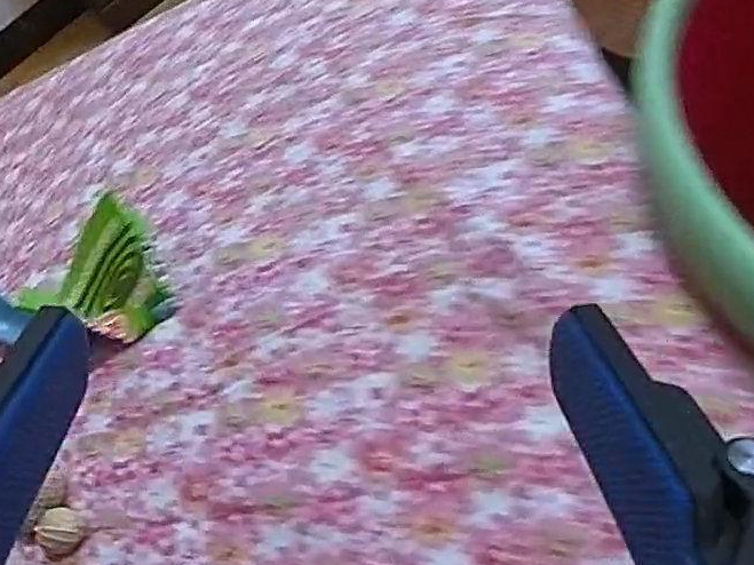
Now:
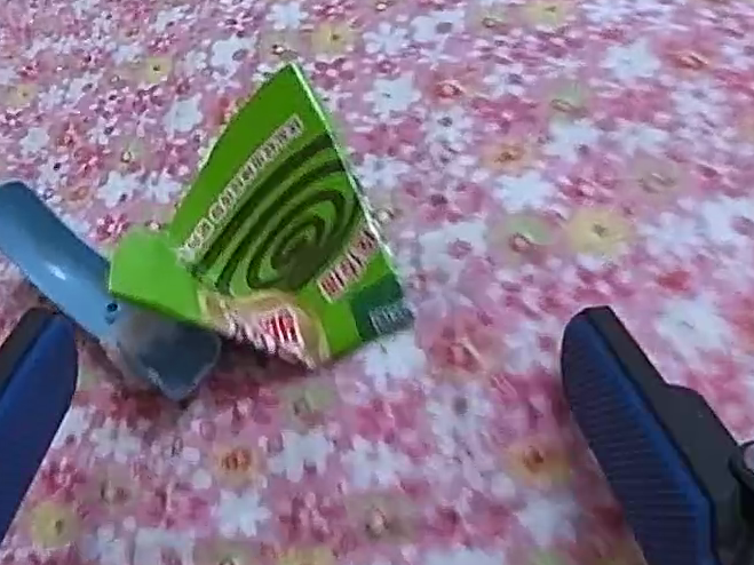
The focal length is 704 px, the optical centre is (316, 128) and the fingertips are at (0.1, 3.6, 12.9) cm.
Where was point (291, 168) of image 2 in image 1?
[115, 244]
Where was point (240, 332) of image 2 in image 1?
[98, 330]
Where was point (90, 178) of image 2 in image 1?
[21, 278]
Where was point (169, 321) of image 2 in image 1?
[85, 327]
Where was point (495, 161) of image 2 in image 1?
[221, 223]
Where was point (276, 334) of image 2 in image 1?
[113, 330]
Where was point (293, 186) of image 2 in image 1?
[116, 253]
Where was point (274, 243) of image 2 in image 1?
[110, 285]
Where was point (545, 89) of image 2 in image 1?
[251, 179]
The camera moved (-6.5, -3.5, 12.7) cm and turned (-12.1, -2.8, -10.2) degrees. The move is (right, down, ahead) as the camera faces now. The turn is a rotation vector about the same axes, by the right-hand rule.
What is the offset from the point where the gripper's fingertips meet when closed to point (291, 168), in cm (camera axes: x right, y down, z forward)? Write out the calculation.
Match in image 1: (115, 244)
Lens distortion: too large to triangulate
Depth by eye ≈ 15.6 cm
Right of the camera = (x - centre x) × depth / focal length = (291 - 316) × 15.6 / 704 = -0.6 cm
Down from the camera = (y - centre y) × depth / focal length = (168 - 128) × 15.6 / 704 = 0.9 cm
Offset = (right, down, depth) - fingertips = (-0.6, 0.9, 15.6) - (0.1, 3.6, 12.9) = (-0.7, -2.7, 2.7) cm
Between the fingers? no
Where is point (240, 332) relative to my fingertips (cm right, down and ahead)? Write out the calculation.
Match in image 1: (98, 330)
Lens distortion: noticeable, but triangulation still works here
Corrected for the turn = (98, 330) rotated by (12.1, 2.8, 10.2) degrees = (123, 139)
Parallax in y = 139 - 332 = -193 px
Pixels from centre = 139 - 128 = 11 px
Depth = (focal length × move down - pixels from centre × move ahead) / parallax = (704 × (-3.5) - 11 × 12.7) / (-193) = (-2464 - 139.7) / (-193) = -2603.7 / (-193) = 13.5 cm
Right of the camera = (x - centre x) × depth / focal length = (240 - 316) × 13.5 / 704 = -1.5 cm
Down from the camera = (y - centre y) × depth / focal length = (332 - 128) × 13.5 / 704 = 3.9 cm
Offset = (right, down, depth) - fingertips = (-1.5, 3.9, 13.5) - (0.1, 3.6, 12.9) = (-1.6, 0.3, 0.6) cm
Between the fingers? yes
